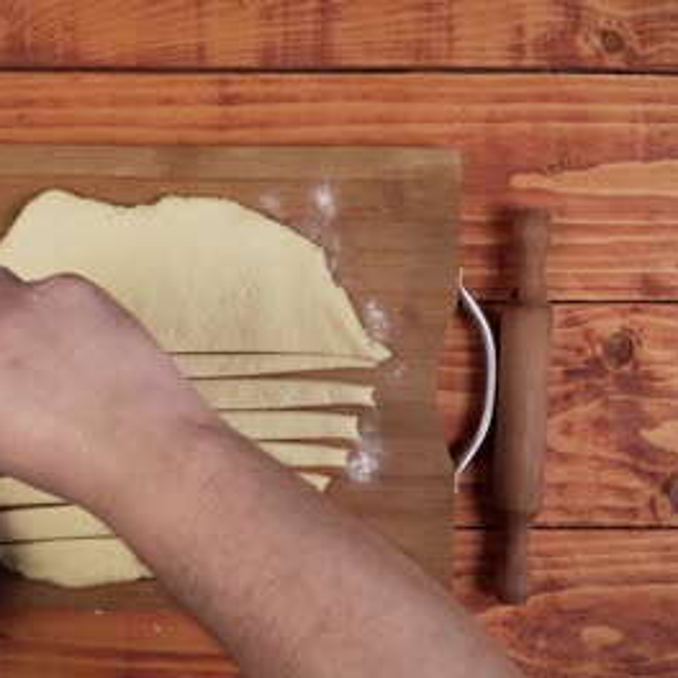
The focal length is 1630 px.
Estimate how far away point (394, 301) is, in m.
0.944
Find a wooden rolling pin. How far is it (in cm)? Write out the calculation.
Pixel: (525, 401)
Edge pixels: (514, 602), (535, 211)
Span in the image = √((535 − 514)² + (602 − 211)²) = 392 px
Physical span ≈ 22.3 cm
Depth = focal length × physical span ÷ span in the image = 1630 × 22.3 ÷ 392 = 92.7 cm
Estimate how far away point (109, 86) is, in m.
0.948
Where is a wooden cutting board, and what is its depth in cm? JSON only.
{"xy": [270, 181], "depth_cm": 93.8}
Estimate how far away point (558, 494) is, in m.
0.966
